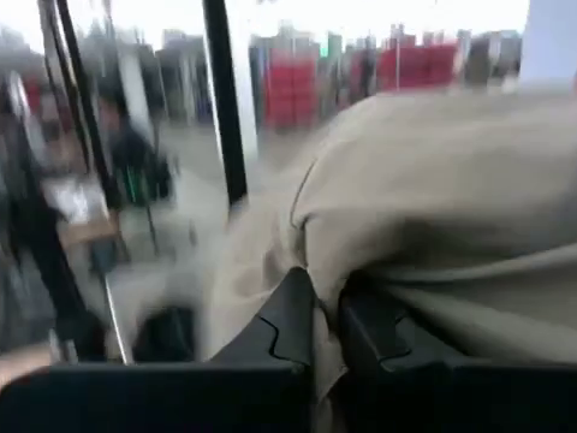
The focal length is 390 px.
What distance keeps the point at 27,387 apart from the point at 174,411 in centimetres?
1.3

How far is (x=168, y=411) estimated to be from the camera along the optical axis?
34mm

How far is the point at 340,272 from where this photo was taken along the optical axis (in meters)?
0.089

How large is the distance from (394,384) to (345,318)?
0.024 m

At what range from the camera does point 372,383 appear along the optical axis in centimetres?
6.2

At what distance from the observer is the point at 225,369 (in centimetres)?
3.3

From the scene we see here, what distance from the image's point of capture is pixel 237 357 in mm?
59

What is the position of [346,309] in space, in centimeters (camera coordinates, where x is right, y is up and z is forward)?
(1.2, -1.9, 7.8)

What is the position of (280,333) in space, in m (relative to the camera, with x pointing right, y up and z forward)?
(-0.001, -0.020, 0.067)

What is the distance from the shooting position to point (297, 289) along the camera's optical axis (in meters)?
0.089

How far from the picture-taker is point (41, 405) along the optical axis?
0.110 ft

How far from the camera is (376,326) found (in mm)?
70

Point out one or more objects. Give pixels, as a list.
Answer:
- beige garment (381, 266)
